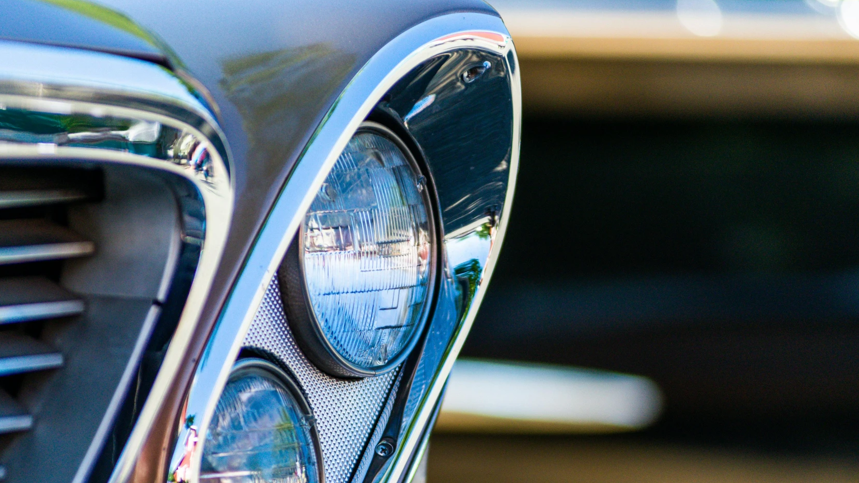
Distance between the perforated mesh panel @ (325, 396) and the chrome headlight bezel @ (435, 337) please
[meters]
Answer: 0.090
